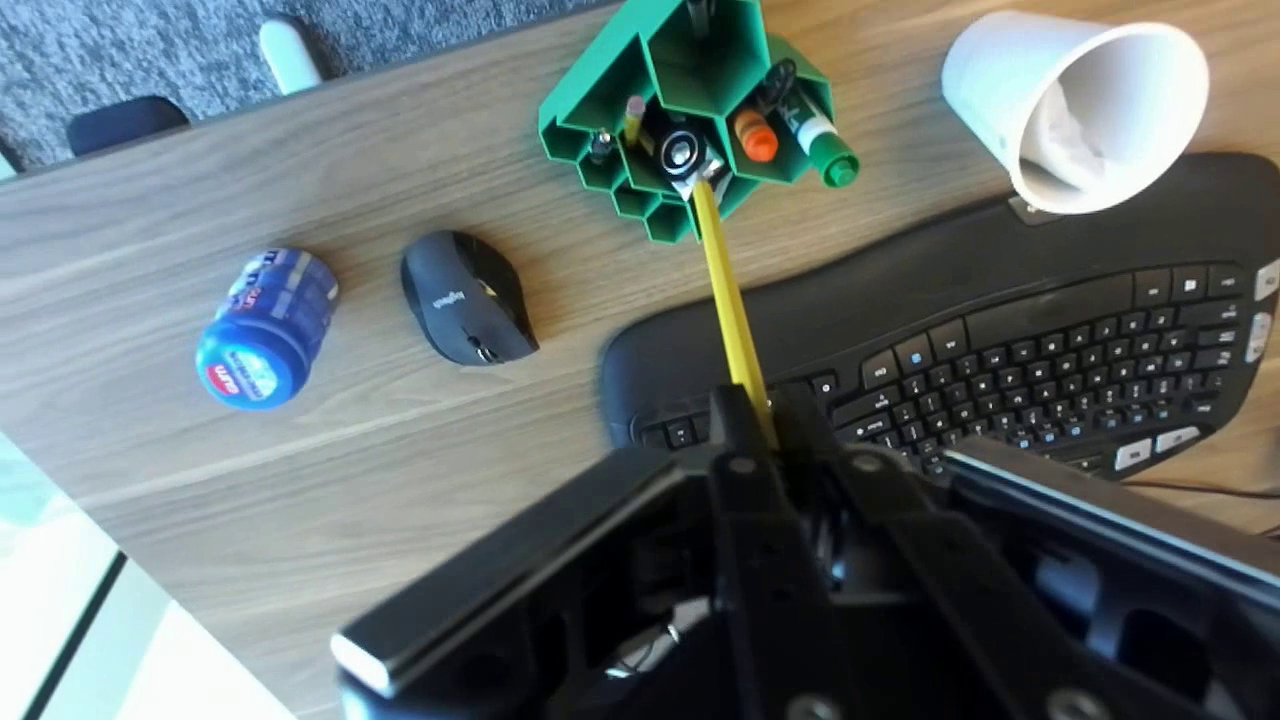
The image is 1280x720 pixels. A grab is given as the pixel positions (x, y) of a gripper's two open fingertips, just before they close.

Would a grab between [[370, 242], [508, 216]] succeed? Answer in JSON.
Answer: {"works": false, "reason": "slips"}

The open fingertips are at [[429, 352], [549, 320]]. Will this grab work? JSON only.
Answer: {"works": true}

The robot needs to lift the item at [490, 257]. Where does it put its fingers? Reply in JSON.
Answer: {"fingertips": [[412, 324], [530, 276]]}

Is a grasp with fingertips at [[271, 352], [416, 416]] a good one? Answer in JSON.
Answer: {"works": false, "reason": "finger_hits_object"}

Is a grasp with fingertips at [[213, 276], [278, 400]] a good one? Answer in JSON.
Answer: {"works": true}

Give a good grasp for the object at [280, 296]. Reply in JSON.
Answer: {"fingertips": [[193, 309], [332, 370]]}

